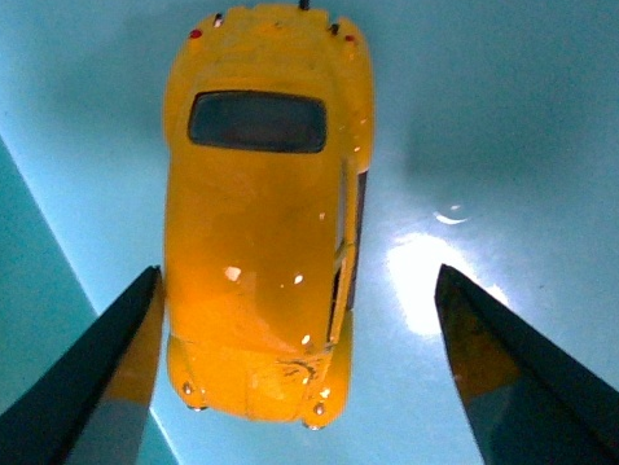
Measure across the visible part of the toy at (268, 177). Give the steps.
Physical span ≈ 8.7 cm
Endpoints: (268, 4), (268, 420)
Span in pixels = 420 - 4 = 416 px
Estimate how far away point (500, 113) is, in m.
0.121
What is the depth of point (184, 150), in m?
0.095
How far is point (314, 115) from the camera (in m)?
0.094
